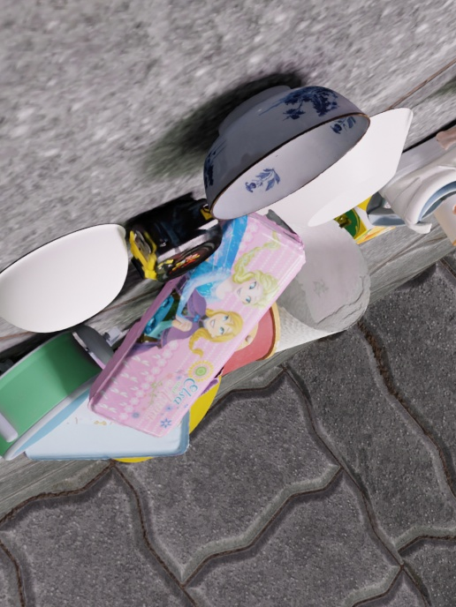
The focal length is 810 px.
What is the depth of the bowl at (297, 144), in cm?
50.4
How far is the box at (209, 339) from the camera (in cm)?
71.9
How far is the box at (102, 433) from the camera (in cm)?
93.8
